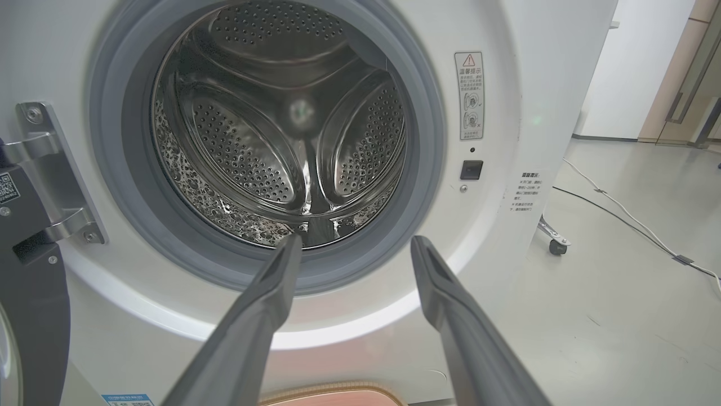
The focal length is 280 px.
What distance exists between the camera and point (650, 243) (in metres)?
1.150

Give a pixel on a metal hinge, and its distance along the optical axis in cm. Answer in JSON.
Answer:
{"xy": [53, 170], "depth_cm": 23.8}

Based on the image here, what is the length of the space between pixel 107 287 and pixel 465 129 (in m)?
0.416

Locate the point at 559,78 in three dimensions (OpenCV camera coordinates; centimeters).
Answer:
(18.0, -12.7, 24.4)

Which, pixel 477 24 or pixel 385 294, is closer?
pixel 477 24

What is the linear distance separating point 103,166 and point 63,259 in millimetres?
114

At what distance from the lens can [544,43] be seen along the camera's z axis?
229 millimetres

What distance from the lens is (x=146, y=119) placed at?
0.910 ft

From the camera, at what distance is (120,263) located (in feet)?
0.973

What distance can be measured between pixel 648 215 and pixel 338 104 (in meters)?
1.719

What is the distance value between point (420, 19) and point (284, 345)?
40.5 centimetres

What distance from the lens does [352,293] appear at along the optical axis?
36.2 centimetres

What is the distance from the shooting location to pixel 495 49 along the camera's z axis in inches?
9.31

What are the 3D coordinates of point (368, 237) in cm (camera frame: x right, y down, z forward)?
(0.8, 2.3, 33.1)

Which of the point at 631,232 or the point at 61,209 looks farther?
the point at 631,232

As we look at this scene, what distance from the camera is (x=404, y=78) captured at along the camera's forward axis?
0.796 ft

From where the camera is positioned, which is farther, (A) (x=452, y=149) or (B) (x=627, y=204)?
(B) (x=627, y=204)

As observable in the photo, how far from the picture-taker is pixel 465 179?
0.299 meters
